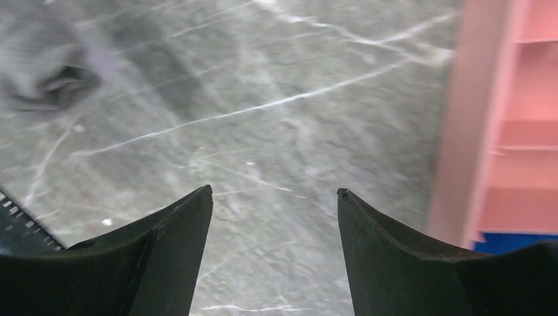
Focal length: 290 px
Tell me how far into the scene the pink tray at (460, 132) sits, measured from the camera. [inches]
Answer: In camera coordinates, the pink tray at (460, 132) has a depth of 8.0 inches.
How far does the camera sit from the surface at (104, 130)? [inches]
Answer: The surface at (104, 130) appears at a camera distance of 10.8 inches.
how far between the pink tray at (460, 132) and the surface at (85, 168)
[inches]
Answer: The real-world distance between the pink tray at (460, 132) and the surface at (85, 168) is approximately 13.6 inches.
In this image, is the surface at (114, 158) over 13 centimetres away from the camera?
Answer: yes
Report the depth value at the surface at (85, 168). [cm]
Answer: The depth of the surface at (85, 168) is 29.3 centimetres.
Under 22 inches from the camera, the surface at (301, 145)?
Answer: yes
